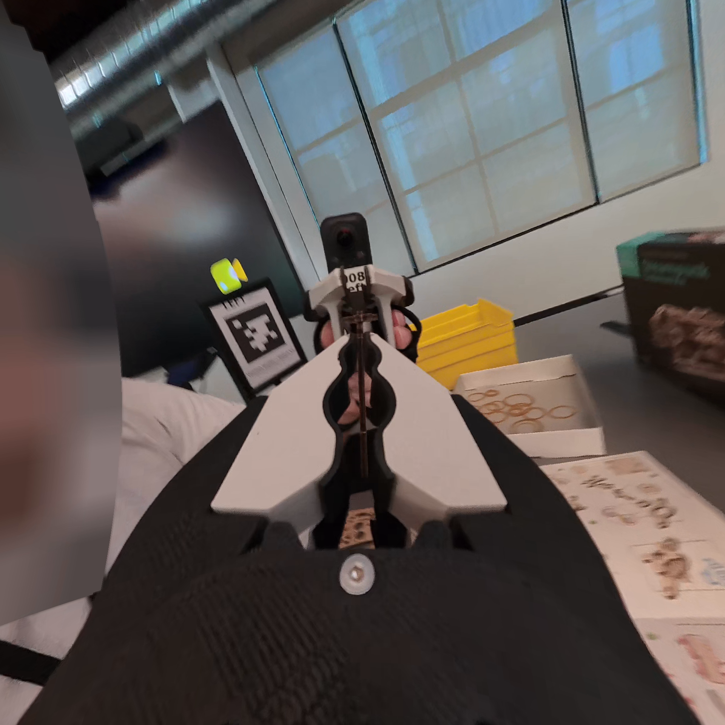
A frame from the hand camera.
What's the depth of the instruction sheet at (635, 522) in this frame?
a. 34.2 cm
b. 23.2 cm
b
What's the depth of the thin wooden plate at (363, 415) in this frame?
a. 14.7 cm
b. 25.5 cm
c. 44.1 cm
a
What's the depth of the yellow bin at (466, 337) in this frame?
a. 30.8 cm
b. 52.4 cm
b
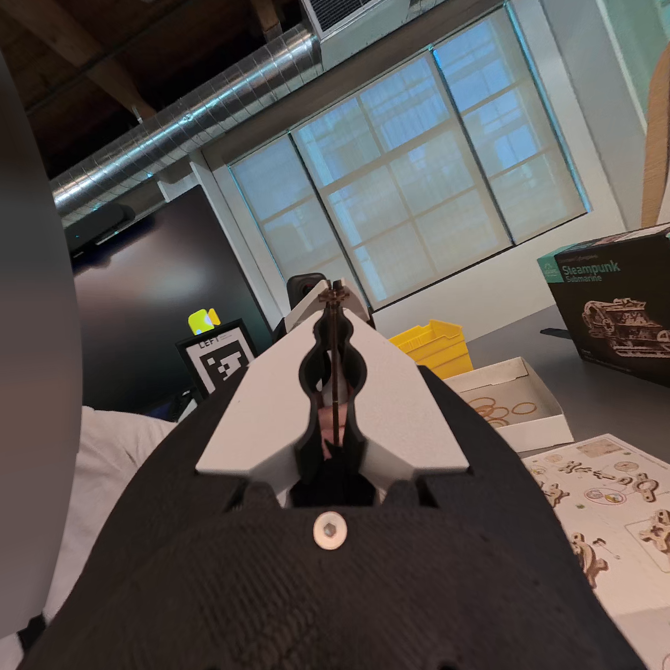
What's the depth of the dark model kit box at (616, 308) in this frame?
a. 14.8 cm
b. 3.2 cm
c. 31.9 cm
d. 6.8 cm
c
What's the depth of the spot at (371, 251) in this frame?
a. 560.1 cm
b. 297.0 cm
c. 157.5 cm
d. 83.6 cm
b
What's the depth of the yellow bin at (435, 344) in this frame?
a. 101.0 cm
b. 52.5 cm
b
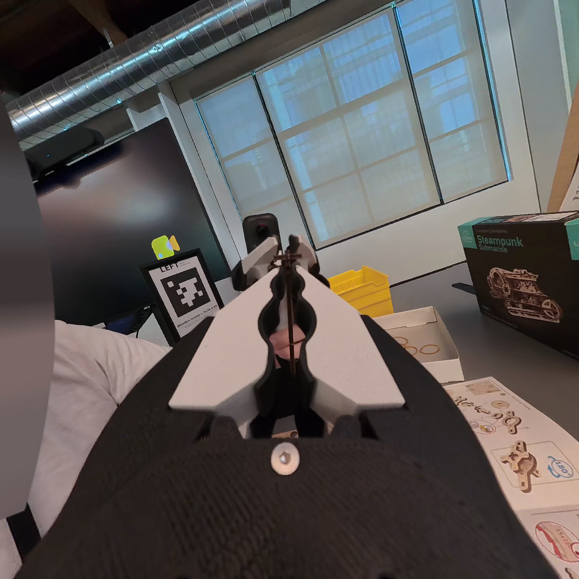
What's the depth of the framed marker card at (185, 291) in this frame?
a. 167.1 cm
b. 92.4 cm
b
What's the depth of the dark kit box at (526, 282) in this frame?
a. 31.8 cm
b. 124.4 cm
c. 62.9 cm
a
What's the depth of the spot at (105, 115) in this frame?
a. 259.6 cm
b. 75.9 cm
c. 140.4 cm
a
